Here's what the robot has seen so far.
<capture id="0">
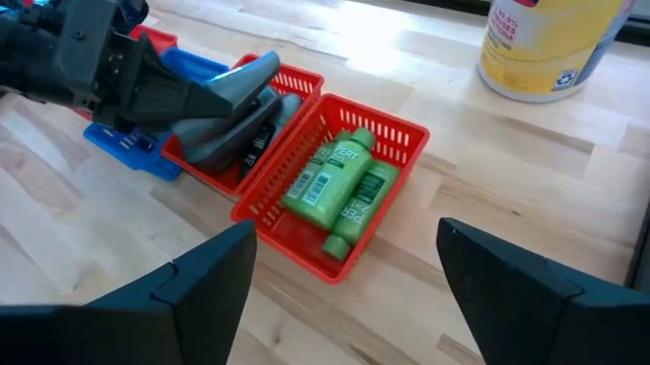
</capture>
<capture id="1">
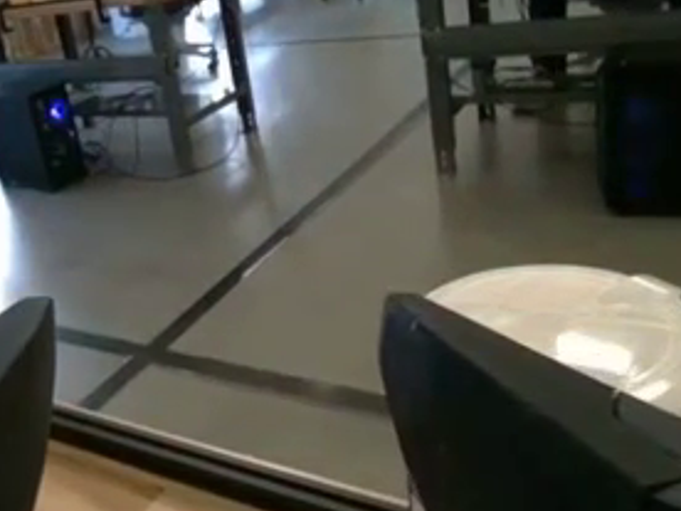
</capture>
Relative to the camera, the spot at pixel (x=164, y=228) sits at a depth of 318.7cm.
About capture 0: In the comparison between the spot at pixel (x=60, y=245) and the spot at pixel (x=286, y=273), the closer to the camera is the spot at pixel (x=286, y=273).
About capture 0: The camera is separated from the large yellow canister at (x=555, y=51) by 27.8cm.
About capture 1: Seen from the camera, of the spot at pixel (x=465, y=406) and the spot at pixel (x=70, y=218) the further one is the spot at pixel (x=70, y=218).
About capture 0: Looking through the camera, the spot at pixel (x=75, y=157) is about 44.2cm away.
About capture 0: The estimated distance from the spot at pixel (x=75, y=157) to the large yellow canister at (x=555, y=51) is 56.4cm.
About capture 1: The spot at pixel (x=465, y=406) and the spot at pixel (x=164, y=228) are 318.5cm apart.
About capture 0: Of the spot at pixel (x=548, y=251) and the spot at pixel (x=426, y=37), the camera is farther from the spot at pixel (x=426, y=37).
